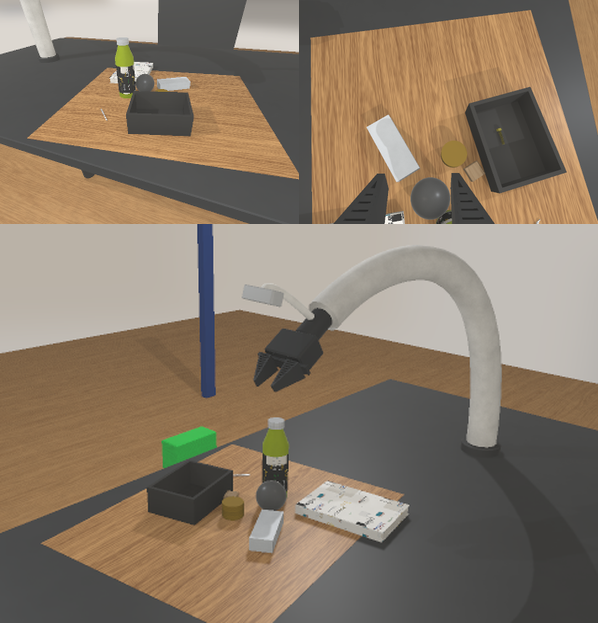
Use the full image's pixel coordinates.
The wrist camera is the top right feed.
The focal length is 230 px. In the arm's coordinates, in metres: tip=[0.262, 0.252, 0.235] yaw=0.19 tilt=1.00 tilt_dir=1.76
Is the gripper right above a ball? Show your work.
Ball: at (430, 198)
Going straight down, the gripper lands at: (428, 179)
Error right in the picture ≈ 0.003 m
Error up in the picture ≈ -0.024 m
Picture right, in the arm's axes = (cos(yaw), sin(yaw)) = (cos(0.19), sin(0.19)) = (0.982, 0.189)
Picture up, in the arm's axes = (-sin(yaw), cos(yaw)) = (-0.189, 0.982)
Move = error right × picture right + error up × picture up = 0.003 × (0.982, 0.189) + (-0.024) × (-0.189, 0.982) = (0.007, -0.023) m
Target = tip + move = (0.262, 0.252) + (0.007, -0.023) = (0.269, 0.229) m
Length of the move = √(0.007² + (-0.023)²) = 0.024 m
Lined up (within 0.02 m)? 0.024 ≥ 0.02, so no
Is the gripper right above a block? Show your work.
Block: at (393, 148)
Going straight down, the gripper lands at: (428, 179)
Error right in the picture ≈ -0.054 m
Error up in the picture ≈ 0.046 m
Picture right, in the arm's axes = (cos(yaw), sin(yaw)) = (cos(0.19), sin(0.19)) = (0.982, 0.189)
Picture up, in the arm's axes = (-sin(yaw), cos(yaw)) = (-0.189, 0.982)
Move = error right × picture right + error up × picture up = -0.054 × (0.982, 0.189) + 0.046 × (-0.189, 0.982) = (-0.062, 0.035) m
Target = tip + move = (0.262, 0.252) + (-0.062, 0.035) = (0.200, 0.287) m
Length of the move = √((-0.062)² + 0.035²) = 0.071 m
Lined up (within 0.02 m)? 0.071 ≥ 0.02, so no
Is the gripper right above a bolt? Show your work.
Bolt: at (501, 135)
Going straight down, the gripper lands at: (428, 179)
Error right in the picture ≈ 0.117 m
Error up in the picture ≈ 0.068 m
Picture right, in the arm's axes = (cos(yaw), sin(yaw)) = (cos(0.19), sin(0.19)) = (0.982, 0.189)
Picture up, in the arm's axes = (-sin(yaw), cos(yaw)) = (-0.189, 0.982)
Move = error right × picture right + error up × picture up = 0.117 × (0.982, 0.189) + 0.068 × (-0.189, 0.982) = (0.102, 0.089) m
Target = tip + move = (0.262, 0.252) + (0.102, 0.089) = (0.364, 0.341) m
Length of the move = √(0.102² + 0.089²) = 0.135 m
Lined up (within 0.02 m)? 0.135 ≥ 0.02, so no
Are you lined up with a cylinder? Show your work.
Cylinder: at (453, 153)
Going straight down, the gripper lands at: (428, 179)
Error right in the picture ≈ 0.038 m
Error up in the picture ≈ 0.037 m
Picture right, in the arm's axes = (cos(yaw), sin(yaw)) = (cos(0.19), sin(0.19)) = (0.982, 0.189)
Picture up, in the arm's axes = (-sin(yaw), cos(yaw)) = (-0.189, 0.982)
Move = error right × picture right + error up × picture up = 0.038 × (0.982, 0.189) + 0.037 × (-0.189, 0.982) = (0.030, 0.044) m
Target = tip + move = (0.262, 0.252) + (0.030, 0.044) = (0.292, 0.296) m
Length of the move = √(0.030² + 0.044²) = 0.053 m
Lined up (within 0.02 m)? 0.053 ≥ 0.02, so no
